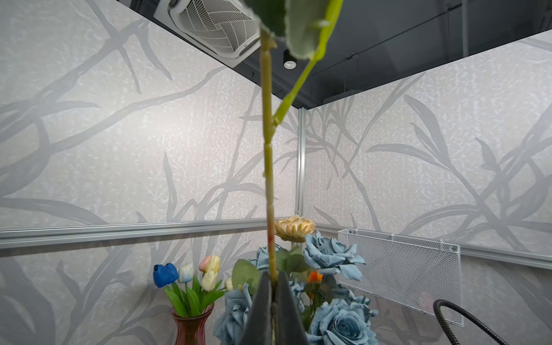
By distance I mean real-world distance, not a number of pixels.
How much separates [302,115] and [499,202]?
0.80m

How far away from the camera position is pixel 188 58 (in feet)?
2.09

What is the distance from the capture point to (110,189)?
0.49 meters

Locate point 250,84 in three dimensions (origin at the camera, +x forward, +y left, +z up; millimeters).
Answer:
(822, 105, 346)

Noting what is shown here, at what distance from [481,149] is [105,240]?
1075 mm

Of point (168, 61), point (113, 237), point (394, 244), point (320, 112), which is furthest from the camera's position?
point (320, 112)

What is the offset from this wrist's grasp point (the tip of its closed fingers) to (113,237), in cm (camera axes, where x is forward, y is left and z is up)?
(35.9, 37.8, -9.3)

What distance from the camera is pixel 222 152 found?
719mm

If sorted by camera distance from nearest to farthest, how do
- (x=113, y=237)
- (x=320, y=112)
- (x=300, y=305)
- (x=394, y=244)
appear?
(x=300, y=305)
(x=113, y=237)
(x=394, y=244)
(x=320, y=112)

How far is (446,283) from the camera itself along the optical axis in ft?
1.90

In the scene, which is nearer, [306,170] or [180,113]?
[180,113]

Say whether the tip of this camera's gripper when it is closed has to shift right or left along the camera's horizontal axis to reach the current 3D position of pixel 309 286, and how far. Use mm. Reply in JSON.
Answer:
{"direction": "right", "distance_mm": 52}

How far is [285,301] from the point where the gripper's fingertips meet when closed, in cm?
2.3

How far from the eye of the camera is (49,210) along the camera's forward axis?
411 millimetres

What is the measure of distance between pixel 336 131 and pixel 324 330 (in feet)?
2.72

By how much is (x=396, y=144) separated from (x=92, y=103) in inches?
37.67

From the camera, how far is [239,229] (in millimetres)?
760

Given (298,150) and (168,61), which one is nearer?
(168,61)

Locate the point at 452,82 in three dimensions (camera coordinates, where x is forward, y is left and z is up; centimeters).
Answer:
(64.8, -59.6, 28.0)

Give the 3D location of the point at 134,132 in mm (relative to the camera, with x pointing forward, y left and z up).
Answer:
(527, 384, 101)

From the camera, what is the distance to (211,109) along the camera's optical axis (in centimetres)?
69.2

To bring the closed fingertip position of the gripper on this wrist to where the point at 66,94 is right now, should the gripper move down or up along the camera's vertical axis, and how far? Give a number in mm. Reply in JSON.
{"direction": "up", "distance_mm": 215}

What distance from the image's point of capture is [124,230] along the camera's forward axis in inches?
18.69

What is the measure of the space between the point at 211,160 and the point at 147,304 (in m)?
0.43

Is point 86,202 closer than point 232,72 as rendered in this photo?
Yes

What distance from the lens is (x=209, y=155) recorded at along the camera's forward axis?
2.235 ft

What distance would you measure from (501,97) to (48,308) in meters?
1.25
